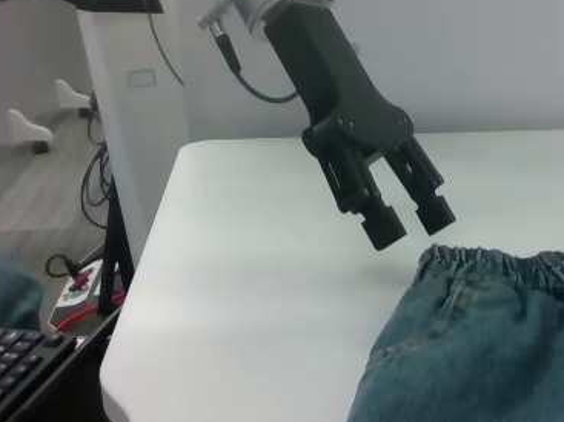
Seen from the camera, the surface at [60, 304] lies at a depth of 2.102 m.
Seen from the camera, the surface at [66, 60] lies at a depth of 3.790 m.
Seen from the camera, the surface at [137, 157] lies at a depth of 1.776 m.
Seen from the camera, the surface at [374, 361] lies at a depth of 0.459 m.
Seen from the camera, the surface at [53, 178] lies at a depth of 3.011 m.
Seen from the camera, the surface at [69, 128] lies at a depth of 3.506 m.
